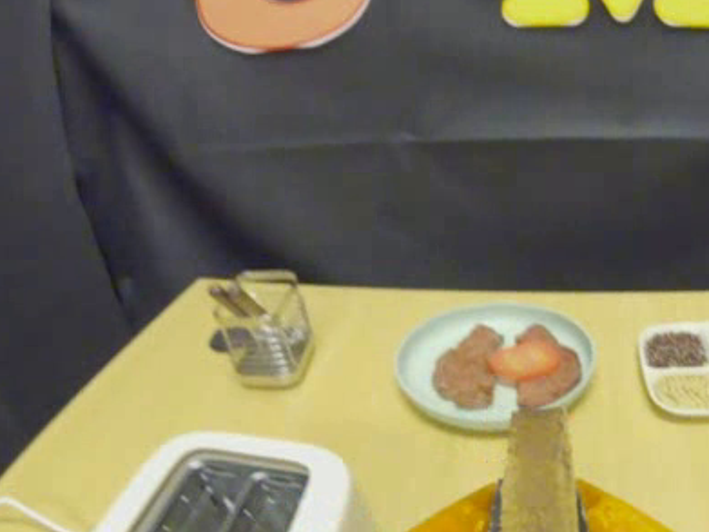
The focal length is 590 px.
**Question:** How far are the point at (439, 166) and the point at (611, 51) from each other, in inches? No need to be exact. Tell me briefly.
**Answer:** Between the point at (439, 166) and the point at (611, 51), the distance is 11 in.

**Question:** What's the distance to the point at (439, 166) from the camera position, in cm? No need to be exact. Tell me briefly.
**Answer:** The estimated depth of the point at (439, 166) from the camera is 78 cm.

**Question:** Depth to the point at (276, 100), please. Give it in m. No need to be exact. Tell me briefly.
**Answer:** The point at (276, 100) lies at roughly 0.80 m from the camera.

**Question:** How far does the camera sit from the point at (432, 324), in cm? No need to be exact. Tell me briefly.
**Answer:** Along the camera's viewing axis, the point at (432, 324) is 61 cm out.

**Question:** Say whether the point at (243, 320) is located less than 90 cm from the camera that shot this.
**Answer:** yes

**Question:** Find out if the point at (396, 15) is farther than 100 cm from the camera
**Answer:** no

